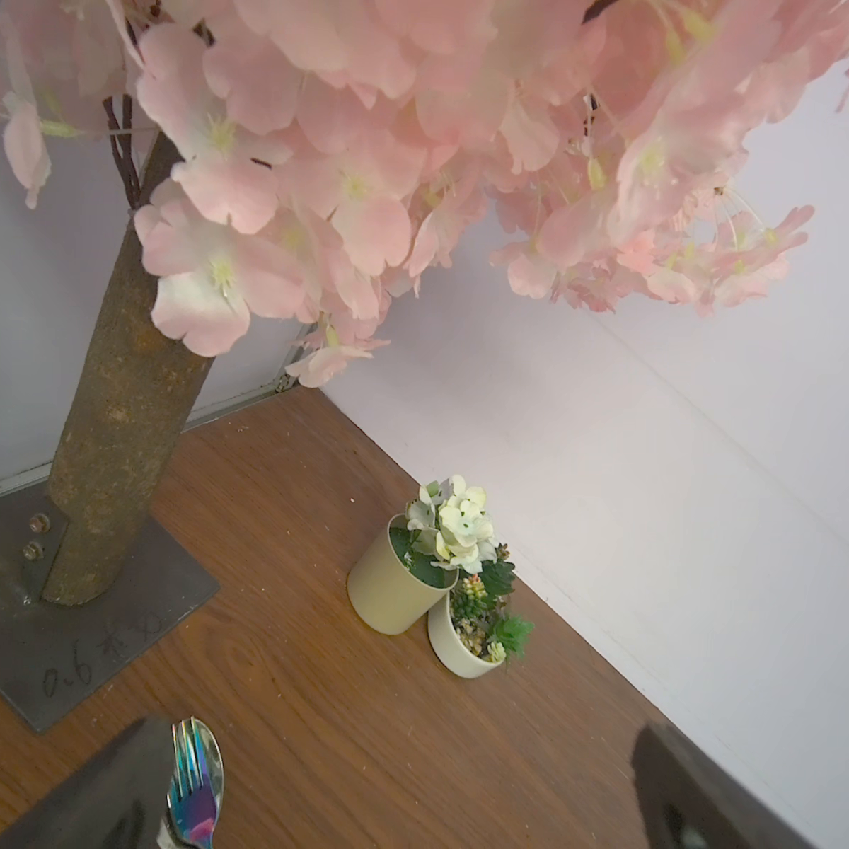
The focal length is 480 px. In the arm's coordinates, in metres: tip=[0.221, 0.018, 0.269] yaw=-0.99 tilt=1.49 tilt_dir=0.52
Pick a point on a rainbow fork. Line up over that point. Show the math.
Rainbow fork: pixel (194, 785)
Going straight down, the gripper lands: below the picture
Offset right in the picture ~ 0.034 m
Offset up in the picture ~ 0.087 m
Picture right, in the arm's axes = (cos(yaw), sin(yaw)) = (cos(-0.99), sin(-0.99)) = (0.549, -0.836)
Picture up, in the arm's axes = (-sin(yaw), cos(yaw)) = (0.836, 0.549)
Move = offset right * picture right + offset up * picture up = 0.034 * (0.549, -0.836) + 0.087 * (0.836, 0.549) = (0.091, 0.019) m
Target = tip + move = (0.221, 0.018) + (0.091, 0.019) = (0.312, 0.037) m
Distance to move = sqrt(0.091**2 + 0.019**2) = 0.093 m
Already lined up (within 0.02 m)? 0.093 >= 0.02, so no
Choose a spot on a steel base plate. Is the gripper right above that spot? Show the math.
Steel base plate: pixel (11, 588)
Going straight down, the gripper lands: below the picture
Offset right in the picture ~ -0.109 m
Offset up in the picture ~ 0.156 m
Picture right, in the arm's axes = (cos(yaw), sin(yaw)) = (cos(-0.99), sin(-0.99)) = (0.549, -0.836)
Picture up, in the arm's axes = (-sin(yaw), cos(yaw)) = (0.836, 0.549)
Move = offset right * picture right + offset up * picture up = -0.109 * (0.549, -0.836) + 0.156 * (0.836, 0.549) = (0.071, 0.177) m
Target = tip + move = (0.221, 0.018) + (0.071, 0.177) = (0.292, 0.195) m
Distance to move = sqrt(0.071**2 + 0.177**2) = 0.191 m
Lined up (within 0.02 m)? 0.191 >= 0.02, so no
